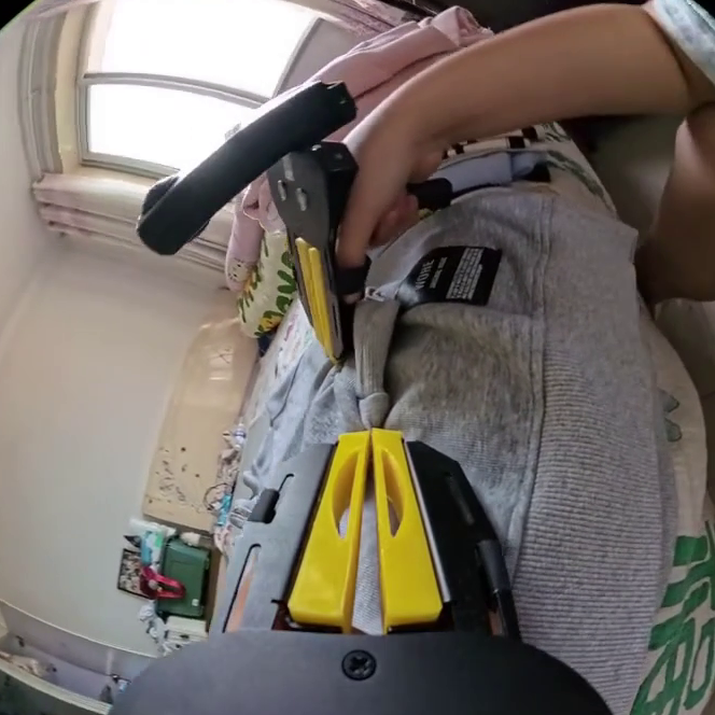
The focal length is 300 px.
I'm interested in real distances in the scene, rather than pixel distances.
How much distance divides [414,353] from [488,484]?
0.605 feet

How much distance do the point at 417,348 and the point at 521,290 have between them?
0.455ft

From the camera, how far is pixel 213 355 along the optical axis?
13.208ft

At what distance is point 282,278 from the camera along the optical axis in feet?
8.327

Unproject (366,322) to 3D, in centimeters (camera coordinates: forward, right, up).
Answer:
(39.1, 1.2, 4.5)

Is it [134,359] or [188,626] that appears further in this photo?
[134,359]

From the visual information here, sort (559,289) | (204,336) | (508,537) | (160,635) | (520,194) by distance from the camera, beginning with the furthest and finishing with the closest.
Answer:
(204,336) → (160,635) → (520,194) → (559,289) → (508,537)

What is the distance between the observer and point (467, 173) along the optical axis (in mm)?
457

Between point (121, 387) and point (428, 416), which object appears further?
point (121, 387)

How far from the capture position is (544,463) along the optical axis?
0.200m

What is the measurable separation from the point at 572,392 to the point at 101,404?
472.4cm

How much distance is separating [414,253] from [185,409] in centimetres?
399.7

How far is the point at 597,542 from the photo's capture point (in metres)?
0.146

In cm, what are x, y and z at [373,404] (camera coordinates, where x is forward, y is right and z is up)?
(36.4, 1.9, -5.6)

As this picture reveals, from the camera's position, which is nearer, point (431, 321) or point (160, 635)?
point (431, 321)

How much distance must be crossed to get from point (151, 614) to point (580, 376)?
13.106ft

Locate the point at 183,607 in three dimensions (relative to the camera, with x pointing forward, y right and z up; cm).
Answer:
(222.5, -200.6, -260.9)

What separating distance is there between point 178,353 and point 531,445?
4541mm

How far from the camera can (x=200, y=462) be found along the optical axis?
11.055ft

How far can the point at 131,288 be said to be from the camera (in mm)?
3879

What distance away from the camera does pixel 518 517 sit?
0.601 ft

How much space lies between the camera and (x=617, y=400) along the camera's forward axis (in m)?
0.197

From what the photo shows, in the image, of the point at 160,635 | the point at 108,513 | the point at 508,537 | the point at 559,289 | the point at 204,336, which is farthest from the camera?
the point at 204,336
